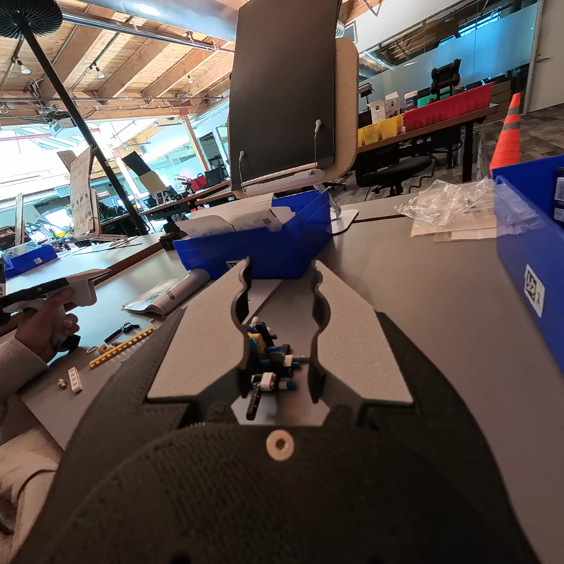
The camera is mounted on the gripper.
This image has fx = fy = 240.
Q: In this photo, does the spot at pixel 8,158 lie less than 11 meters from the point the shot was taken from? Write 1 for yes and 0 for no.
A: 1
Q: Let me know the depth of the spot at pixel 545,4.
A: Somewhere near 4.19 meters.
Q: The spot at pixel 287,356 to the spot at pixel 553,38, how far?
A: About 7.76 meters.
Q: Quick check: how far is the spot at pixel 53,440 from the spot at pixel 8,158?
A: Looks like 7.11 meters.
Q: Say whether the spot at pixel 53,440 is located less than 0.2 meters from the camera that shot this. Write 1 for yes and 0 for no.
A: 0
